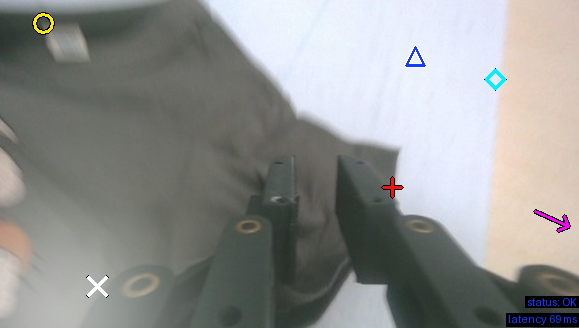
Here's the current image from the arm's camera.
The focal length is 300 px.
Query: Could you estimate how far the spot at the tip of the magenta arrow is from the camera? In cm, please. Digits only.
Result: 16.4
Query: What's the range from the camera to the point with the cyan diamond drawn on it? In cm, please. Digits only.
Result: 18.9
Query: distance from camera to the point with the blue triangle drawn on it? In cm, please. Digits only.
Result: 19.1
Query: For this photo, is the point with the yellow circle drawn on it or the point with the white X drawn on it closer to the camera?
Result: point with the white X drawn on it
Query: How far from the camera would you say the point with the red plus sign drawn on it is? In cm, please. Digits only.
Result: 14.8
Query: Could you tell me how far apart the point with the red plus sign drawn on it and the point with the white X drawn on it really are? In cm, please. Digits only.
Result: 12.8
